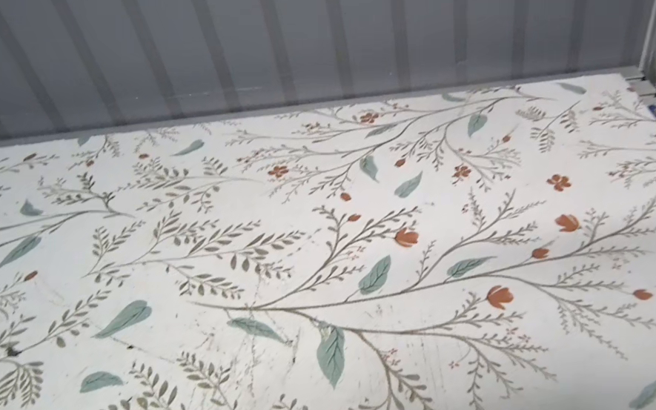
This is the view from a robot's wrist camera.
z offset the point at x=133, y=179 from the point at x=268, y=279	11.1 cm
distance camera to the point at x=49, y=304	34.8 cm
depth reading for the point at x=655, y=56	43.3 cm
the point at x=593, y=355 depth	23.4 cm
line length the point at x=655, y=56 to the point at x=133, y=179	47.9 cm
